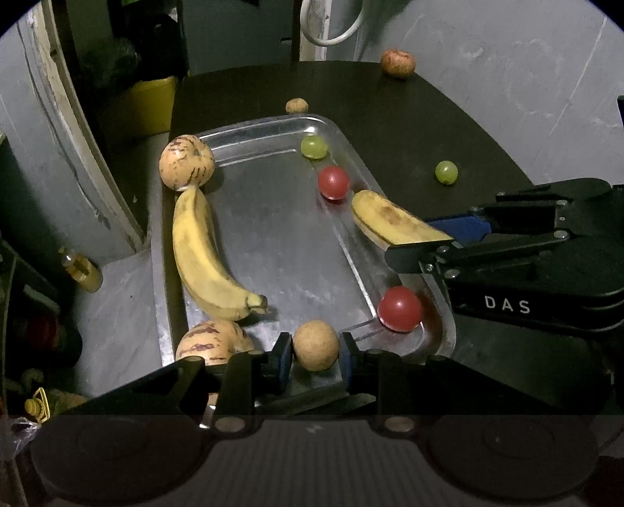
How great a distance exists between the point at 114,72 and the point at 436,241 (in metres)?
1.71

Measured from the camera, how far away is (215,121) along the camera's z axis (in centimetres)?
32.7

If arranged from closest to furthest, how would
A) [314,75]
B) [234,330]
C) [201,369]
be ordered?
[201,369] → [234,330] → [314,75]

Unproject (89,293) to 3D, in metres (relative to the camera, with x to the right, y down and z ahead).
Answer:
(-0.958, 0.100, 0.955)

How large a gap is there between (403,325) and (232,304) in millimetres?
114

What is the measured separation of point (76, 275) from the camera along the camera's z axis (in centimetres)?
84.9

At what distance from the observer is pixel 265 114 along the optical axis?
0.34 m

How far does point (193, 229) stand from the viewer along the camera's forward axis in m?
0.20

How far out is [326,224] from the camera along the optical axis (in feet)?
0.82

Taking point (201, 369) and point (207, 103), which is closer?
point (201, 369)

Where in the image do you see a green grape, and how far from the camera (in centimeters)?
(313, 146), 27.7 centimeters

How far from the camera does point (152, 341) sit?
89.9cm

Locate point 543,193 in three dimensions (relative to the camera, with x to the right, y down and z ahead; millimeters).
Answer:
(142, -48, 133)

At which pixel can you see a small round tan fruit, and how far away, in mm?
(315,345), 150 mm

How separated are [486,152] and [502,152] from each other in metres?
0.04

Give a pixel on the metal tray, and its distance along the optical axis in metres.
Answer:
[273,242], 0.237 metres

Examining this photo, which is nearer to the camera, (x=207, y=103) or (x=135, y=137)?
(x=207, y=103)

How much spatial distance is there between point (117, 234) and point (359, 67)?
1.02 m

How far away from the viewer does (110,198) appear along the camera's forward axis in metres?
0.81

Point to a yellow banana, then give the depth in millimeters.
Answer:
(199,254), 187 millimeters

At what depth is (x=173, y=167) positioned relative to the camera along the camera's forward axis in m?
0.22
